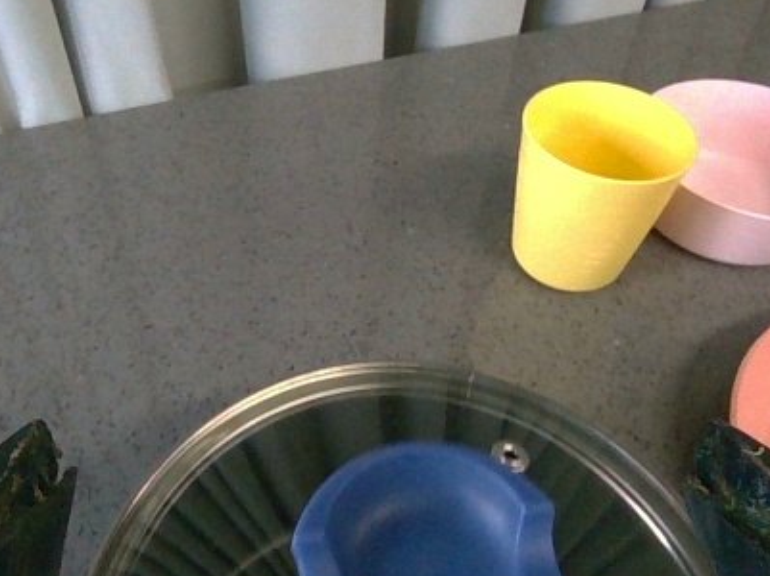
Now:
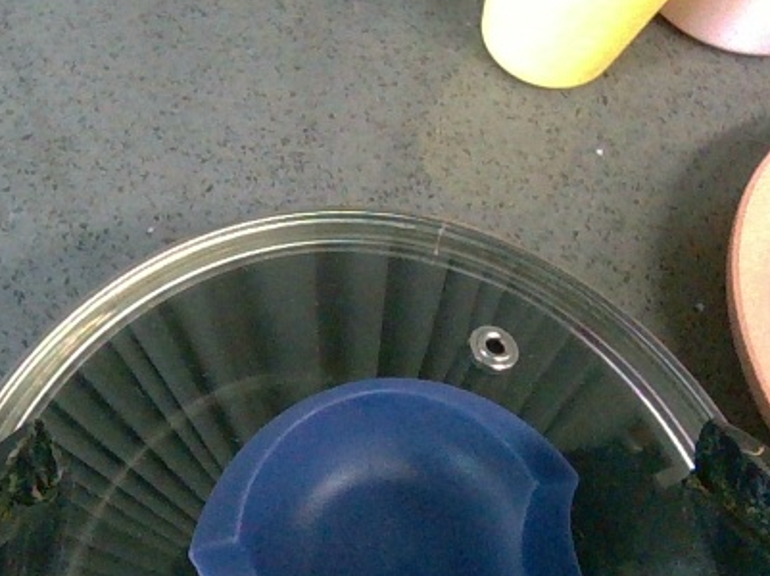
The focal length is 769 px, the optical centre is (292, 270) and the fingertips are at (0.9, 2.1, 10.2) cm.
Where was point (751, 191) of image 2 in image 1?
[745, 366]
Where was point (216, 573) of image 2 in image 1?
[307, 556]
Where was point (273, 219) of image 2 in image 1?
[339, 369]
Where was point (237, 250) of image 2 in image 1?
[311, 392]
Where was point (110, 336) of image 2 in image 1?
[205, 468]
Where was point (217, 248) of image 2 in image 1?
[295, 391]
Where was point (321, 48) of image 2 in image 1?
[382, 262]
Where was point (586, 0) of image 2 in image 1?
[588, 221]
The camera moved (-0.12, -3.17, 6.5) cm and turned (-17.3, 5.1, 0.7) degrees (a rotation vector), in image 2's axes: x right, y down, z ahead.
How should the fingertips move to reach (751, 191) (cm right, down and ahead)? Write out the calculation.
In image 1: (745, 366)
Lens distortion: small
Corrected for the turn = (745, 366) rotated by (17.3, -5.1, -0.7) degrees = (660, 128)
Disparity in x = 660 - 751 = -91 px
Pixels from centre = 660 - 292 = 368 px
Depth = (focal length · move right - pixels from centre · move ahead) / disparity = (769 · (-0.12) - 368 · 6.5) / (-91) = (-92.28 - 2392) / (-91) = -2484.28 / (-91) = 27.3 cm
Right of the camera ≈ 16.5 cm
Down from the camera ≈ -2.9 cm
From the fingertips = (right, down, depth) - fingertips = (16.5, -2.9, 27.3) - (0.9, 2.1, 10.2) = (15.6, -5.0, 17.1) cm
If I closed now, would that point be between the fingertips? no
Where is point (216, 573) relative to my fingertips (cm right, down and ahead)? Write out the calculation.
In image 1: (307, 556)
Lens distortion: small
Corrected for the turn = (307, 556) rotated by (17.3, -5.1, -0.7) degrees = (241, 312)
Disparity in y = 312 - 573 = -261 px
Pixels from centre = 312 - 270 = 42 px
Depth = (focal length · move down - pixels from centre · move ahead) / disparity = (769 · (-3.17) - 42 · 6.5) / (-261) = (-2437.73 - 273) / (-261) = -2710.73 / (-261) = 10.4 cm
Right of the camera = (x - centre x) · depth / focal length = (216 - 292) · 10.4 / 769 = -1.0 cm
Down from the camera = (y - centre y) · depth / focal length = (573 - 270) · 10.4 / 769 = 4.1 cm
From the fingertips = (right, down, depth) - fingertips = (-1.0, 4.1, 10.4) - (0.9, 2.1, 10.2) = (-1.9, 2.0, 0.2) cm
If I closed now, would that point be between the fingertips? no
